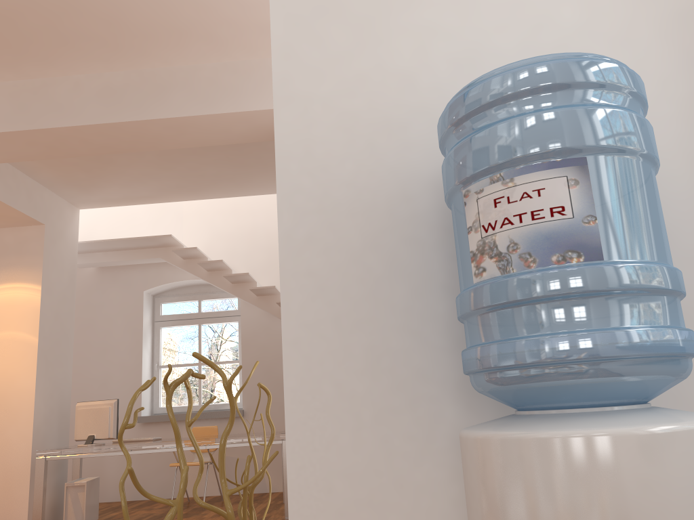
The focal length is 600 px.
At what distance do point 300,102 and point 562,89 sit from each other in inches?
27.1

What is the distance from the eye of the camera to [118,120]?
422cm

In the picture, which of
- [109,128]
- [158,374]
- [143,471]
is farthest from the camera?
[158,374]

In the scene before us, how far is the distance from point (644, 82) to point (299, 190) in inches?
33.7

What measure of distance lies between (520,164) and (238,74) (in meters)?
3.65

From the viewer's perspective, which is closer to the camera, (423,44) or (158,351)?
(423,44)

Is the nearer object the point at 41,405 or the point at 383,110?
the point at 383,110

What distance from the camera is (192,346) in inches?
391

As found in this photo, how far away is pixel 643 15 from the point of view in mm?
1465

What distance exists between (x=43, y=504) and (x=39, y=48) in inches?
149

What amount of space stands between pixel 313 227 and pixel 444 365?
428 millimetres

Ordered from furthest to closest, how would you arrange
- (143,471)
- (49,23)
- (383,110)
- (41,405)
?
(143,471)
(41,405)
(49,23)
(383,110)

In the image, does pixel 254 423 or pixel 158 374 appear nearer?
pixel 254 423

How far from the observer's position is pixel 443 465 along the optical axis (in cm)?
125

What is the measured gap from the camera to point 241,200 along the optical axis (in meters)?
8.24

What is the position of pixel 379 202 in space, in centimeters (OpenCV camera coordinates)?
(7, -13, 139)

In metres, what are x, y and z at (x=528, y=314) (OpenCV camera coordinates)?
(0.28, 0.08, 0.91)

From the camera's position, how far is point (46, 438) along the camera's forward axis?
19.6 feet

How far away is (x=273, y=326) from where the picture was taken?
7.81 m

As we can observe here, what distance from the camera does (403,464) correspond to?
1.25m

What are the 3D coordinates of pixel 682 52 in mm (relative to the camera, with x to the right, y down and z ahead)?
(802, -496, 1436)

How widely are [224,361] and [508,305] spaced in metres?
7.50

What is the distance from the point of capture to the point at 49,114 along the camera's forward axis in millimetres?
4265
